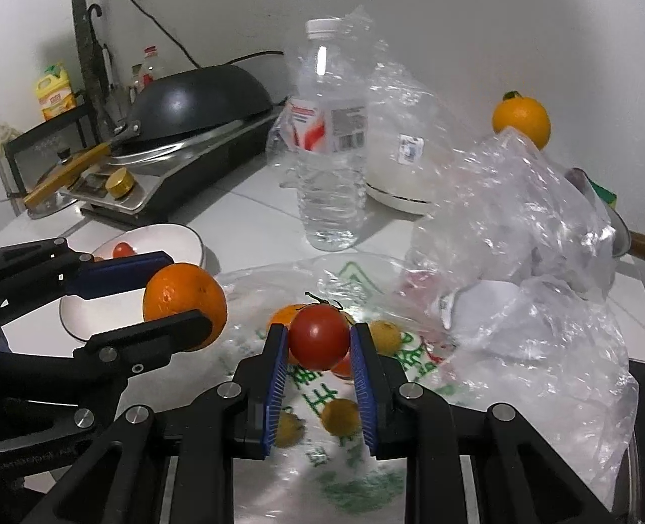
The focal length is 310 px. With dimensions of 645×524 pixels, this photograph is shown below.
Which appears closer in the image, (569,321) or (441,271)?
(569,321)

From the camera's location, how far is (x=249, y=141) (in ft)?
1.642

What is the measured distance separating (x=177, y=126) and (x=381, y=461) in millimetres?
506

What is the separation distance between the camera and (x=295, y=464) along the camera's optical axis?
0.164 m

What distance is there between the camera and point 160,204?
0.368 meters

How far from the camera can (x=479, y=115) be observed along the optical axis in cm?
45.6

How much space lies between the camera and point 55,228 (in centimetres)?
44.3

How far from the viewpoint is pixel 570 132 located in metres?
0.377

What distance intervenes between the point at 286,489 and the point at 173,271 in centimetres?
14.4

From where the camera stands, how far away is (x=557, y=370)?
14.4 cm

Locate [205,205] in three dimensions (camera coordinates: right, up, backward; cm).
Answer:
(-17.3, 8.3, -43.0)

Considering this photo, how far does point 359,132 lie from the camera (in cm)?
25.4

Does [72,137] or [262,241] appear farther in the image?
[72,137]

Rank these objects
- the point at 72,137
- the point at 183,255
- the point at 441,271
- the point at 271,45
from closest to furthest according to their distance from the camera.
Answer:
the point at 441,271, the point at 183,255, the point at 271,45, the point at 72,137

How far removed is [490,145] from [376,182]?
0.552 feet

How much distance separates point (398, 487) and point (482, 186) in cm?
20.4

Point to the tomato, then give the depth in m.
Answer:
(318,336), 0.116 m

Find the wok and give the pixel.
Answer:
(196, 101)

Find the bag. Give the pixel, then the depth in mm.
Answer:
(417, 361), 217 mm

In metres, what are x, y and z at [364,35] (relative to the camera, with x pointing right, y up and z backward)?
(0.058, 0.304, -0.333)
